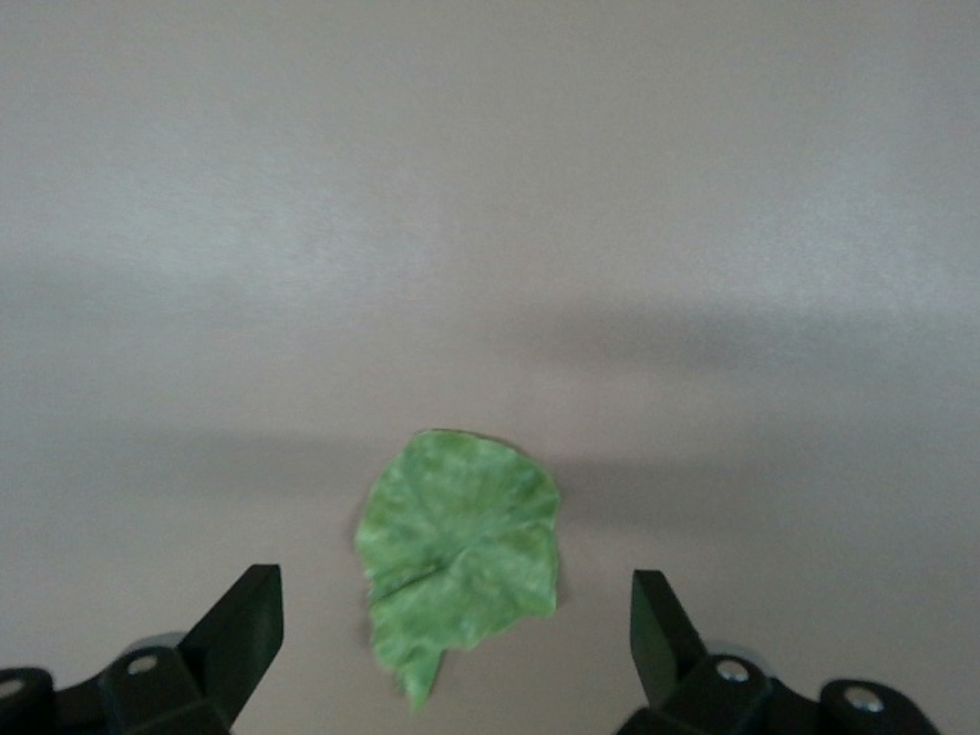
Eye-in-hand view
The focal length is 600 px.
How far forward must the end effector still travel before its fingertips draw level with the green lettuce (cm)? Format: JSON -> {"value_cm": 13.1}
